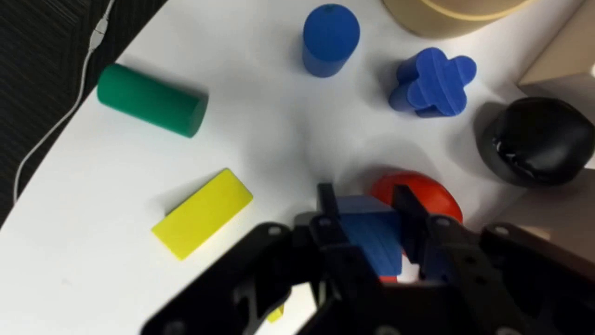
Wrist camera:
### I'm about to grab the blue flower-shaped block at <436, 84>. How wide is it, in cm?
About 4.7 cm

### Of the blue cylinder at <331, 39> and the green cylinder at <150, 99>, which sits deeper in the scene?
The green cylinder

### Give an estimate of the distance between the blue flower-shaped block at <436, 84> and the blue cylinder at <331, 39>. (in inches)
About 2.8 in

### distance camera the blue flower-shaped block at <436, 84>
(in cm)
About 19.9 cm

